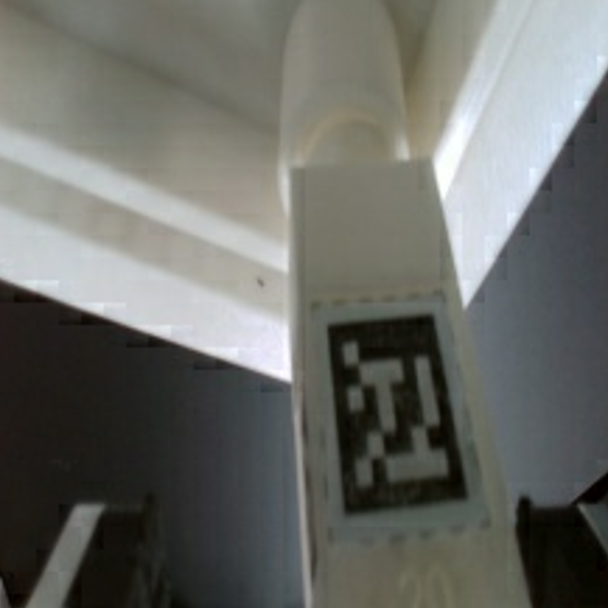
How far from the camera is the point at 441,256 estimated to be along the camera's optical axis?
0.273ft

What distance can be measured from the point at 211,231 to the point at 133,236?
0.99 inches

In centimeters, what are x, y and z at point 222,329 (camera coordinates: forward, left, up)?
(14.1, 2.6, -0.4)

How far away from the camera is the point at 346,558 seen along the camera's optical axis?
0.211ft

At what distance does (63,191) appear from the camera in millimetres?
121

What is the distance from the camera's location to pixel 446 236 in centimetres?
8.5

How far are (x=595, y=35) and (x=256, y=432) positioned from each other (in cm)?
17.4

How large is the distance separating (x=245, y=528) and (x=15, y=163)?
195 millimetres

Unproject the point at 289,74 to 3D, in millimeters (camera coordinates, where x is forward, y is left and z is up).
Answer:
(110, 3, 32)

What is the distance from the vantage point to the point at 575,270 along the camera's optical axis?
16.5 centimetres

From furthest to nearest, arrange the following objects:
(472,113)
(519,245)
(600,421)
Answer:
(600,421) → (519,245) → (472,113)

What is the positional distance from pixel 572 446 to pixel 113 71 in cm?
22.9

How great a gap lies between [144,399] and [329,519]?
169mm

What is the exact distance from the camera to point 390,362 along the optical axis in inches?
2.97

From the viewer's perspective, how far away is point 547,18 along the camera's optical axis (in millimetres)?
90

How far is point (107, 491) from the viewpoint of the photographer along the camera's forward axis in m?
0.263

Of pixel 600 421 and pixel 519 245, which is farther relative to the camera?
pixel 600 421

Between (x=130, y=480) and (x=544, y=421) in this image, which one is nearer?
(x=544, y=421)

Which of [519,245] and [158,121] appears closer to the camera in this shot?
[158,121]

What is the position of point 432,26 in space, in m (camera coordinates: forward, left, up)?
(0.112, -0.033, 0.040)

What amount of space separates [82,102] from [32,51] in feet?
0.050

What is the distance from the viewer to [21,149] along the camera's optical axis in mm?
107

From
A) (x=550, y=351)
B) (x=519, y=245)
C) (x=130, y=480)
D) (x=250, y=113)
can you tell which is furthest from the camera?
(x=130, y=480)
